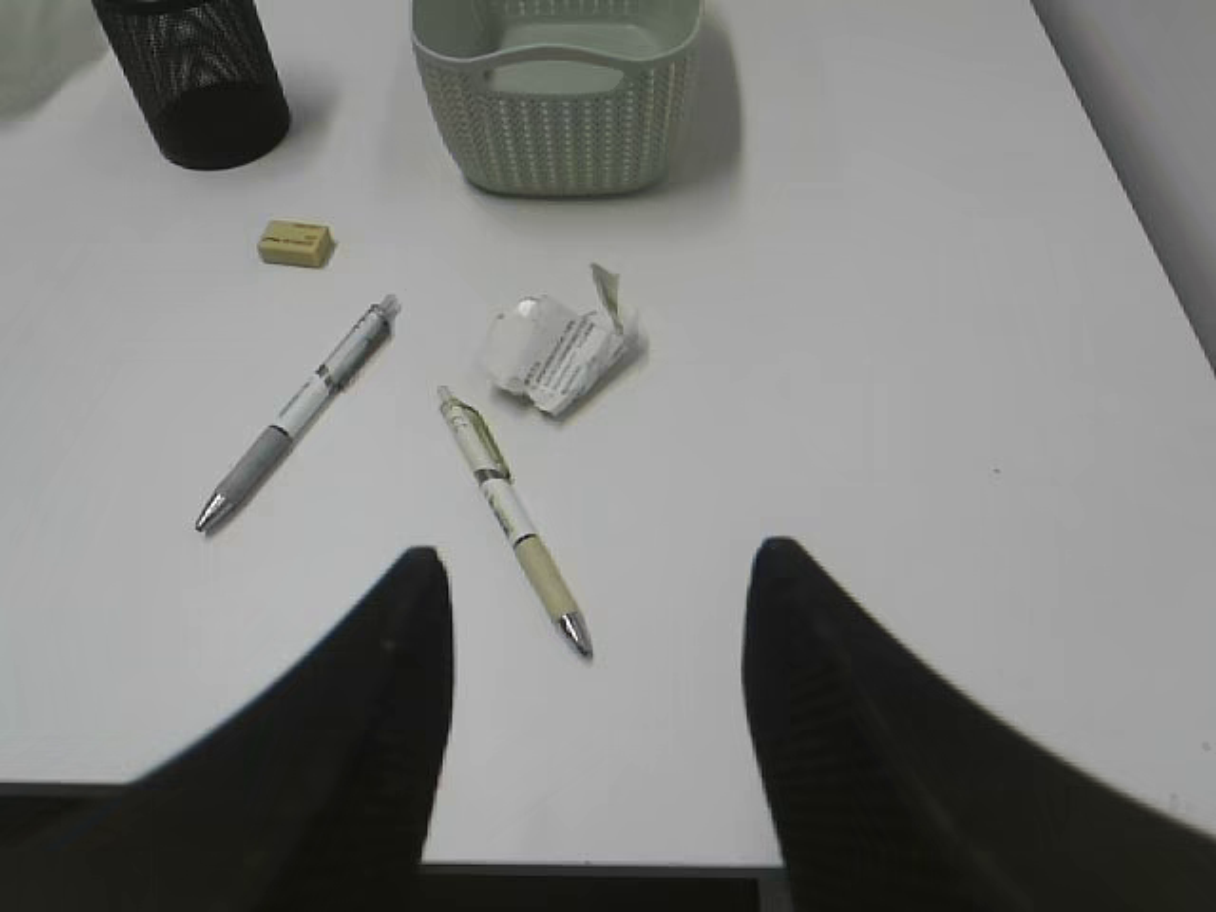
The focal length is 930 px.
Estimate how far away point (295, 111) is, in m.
0.572
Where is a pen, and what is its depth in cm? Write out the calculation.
Position in the image: (373, 327)
Edge pixels: (198, 531), (396, 302)
Size in pixels = sqrt((396 - 198)**2 + (531 - 302)**2) = 303 px
Real size ~ 14.5 cm
Distance = focal length * real size / size in pixels = 930 * 14.5 / 303 = 44.5 cm
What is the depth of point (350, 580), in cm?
37.6
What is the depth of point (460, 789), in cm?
32.6
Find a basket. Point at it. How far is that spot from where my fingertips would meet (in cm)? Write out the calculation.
Where the fingertips would meet: pixel (603, 616), depth ~ 12.1 cm
Basket: pixel (559, 95), depth ~ 45.9 cm
Ahead = object depth - fingertip depth = 45.9 - 12.1 = 33.8 cm
Right of the fingertips ~ -2.5 cm
Down from the fingertips ~ -18.5 cm
Distance = sqrt(ahead**2 + right**2 + down**2) = sqrt(33.8**2 + (-2.5)**2 + (-18.5)**2) = 38.6 cm
